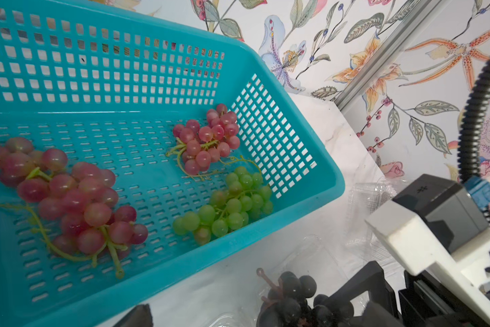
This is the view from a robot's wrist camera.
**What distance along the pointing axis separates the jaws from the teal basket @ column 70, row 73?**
19.8 centimeters forward.

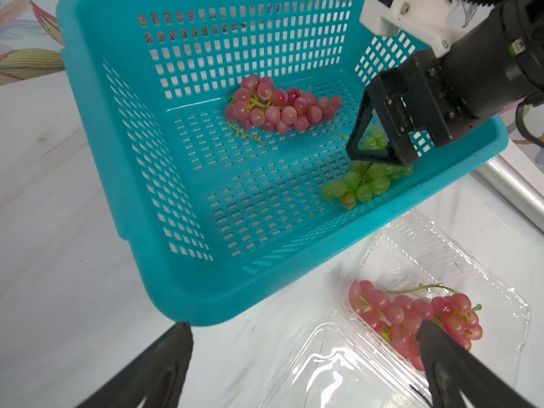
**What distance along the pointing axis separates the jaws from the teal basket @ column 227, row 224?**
14.5 centimeters forward.

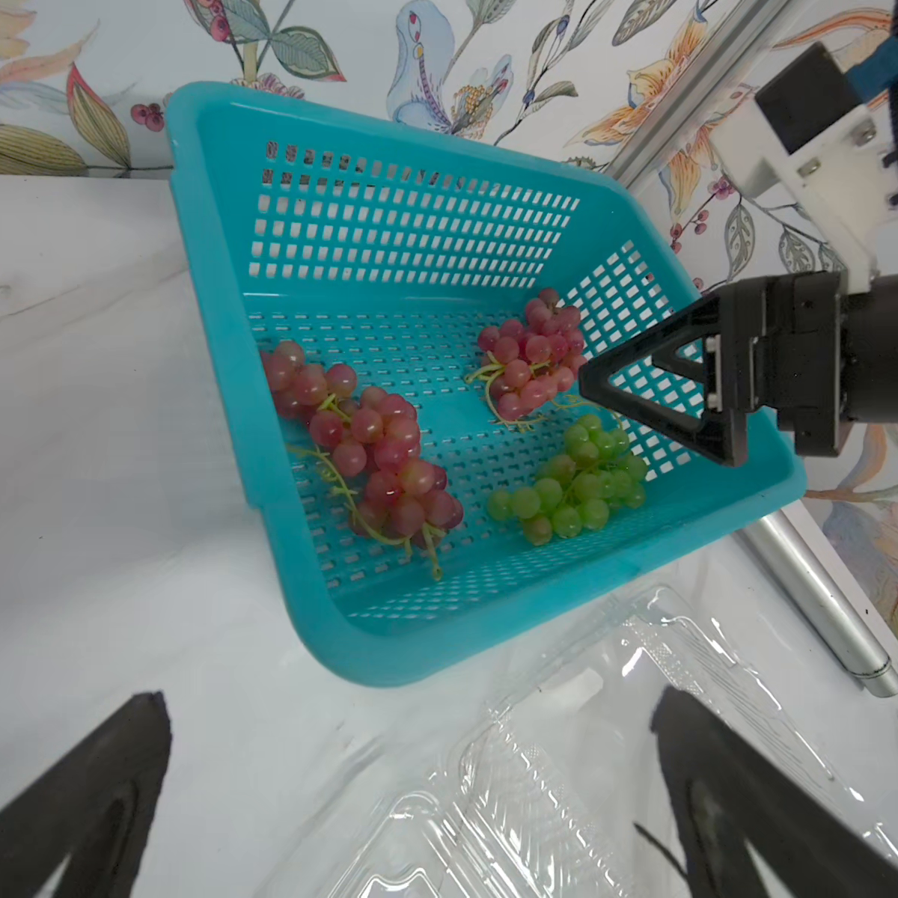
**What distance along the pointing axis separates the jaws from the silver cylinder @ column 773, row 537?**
27.4 centimeters forward.

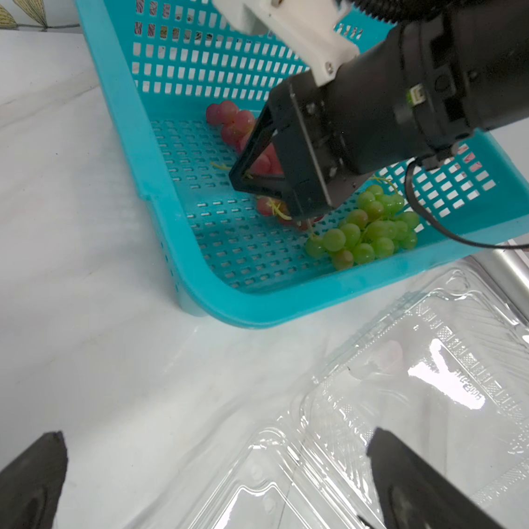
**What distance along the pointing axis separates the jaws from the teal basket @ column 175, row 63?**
25.7 centimeters forward.

